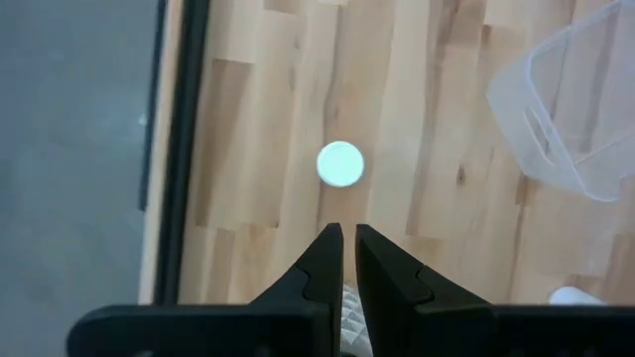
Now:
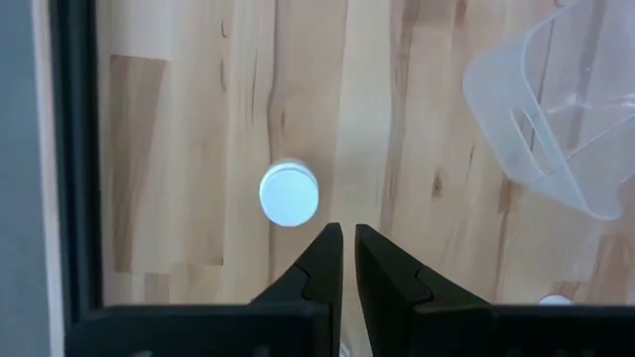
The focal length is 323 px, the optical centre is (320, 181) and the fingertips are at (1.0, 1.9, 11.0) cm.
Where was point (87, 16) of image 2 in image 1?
[202, 30]
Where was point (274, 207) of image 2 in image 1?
[329, 170]
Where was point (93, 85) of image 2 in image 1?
[199, 80]
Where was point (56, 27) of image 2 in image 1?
[183, 38]
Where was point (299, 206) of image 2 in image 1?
[348, 170]
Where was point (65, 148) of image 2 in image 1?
[175, 124]
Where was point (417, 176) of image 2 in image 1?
[444, 167]
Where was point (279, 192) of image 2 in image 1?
[334, 158]
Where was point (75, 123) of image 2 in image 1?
[185, 106]
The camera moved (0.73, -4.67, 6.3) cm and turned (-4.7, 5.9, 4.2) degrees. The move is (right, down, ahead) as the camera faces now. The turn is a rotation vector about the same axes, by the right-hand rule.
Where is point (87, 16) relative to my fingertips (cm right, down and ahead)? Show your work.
In image 1: (202, 30)
Lens distortion: small
Without the rotation = (202, 30) rotated by (4.7, -5.9, -4.2) degrees = (143, -1)
Parallax in x = 143 − 87 = 56 px
Pixels from centre = 143 − 320 = -177 px
Depth = (focal length × move right − pixels from centre × move ahead) ÷ parallax = (323 × 0.73 − (-177) × 6.3) ÷ 56 = (235.79 − (-1115.1)) ÷ 56 = 1350.89 ÷ 56 = 24.1 cm
Right of the camera ≈ -17.7 cm
Down from the camera ≈ -12.6 cm
From the fingertips = (right, down, depth) − fingertips = (-17.7, -12.6, 24.1) − (1.0, 1.9, 11.0) = (-18.7, -14.5, 13.1) cm
Would the fingertips close on that exact spot? no
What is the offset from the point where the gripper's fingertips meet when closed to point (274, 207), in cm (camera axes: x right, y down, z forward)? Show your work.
In image 1: (329, 170)
Lens distortion: small
Without the rotation = (329, 170) rotated by (4.7, -5.9, -4.2) degrees = (294, 144)
Parallax in y = 144 − 207 = -63 px
Pixels from centre = 144 − 181 = -37 px
Depth = (focal length × move down − pixels from centre × move ahead) ÷ parallax = (323 × (-4.67) − (-37) × 6.3) ÷ (-63) = (-1508.41 − (-233.1)) ÷ (-63) = -1275.31 ÷ (-63) = 20.2 cm
Right of the camera = (x − centre x) × depth ÷ focal length = (274 − 320) × 20.2 ÷ 323 = -2.9 cm
Down from the camera = (y − centre y) × depth ÷ focal length = (207 − 181) × 20.2 ÷ 323 = 1.6 cm
From the fingertips = (right, down, depth) − fingertips = (-2.9, 1.6, 20.2) − (1.0, 1.9, 11.0) = (-3.9, -0.3, 9.2) cm
Would the fingertips close on that exact spot? no
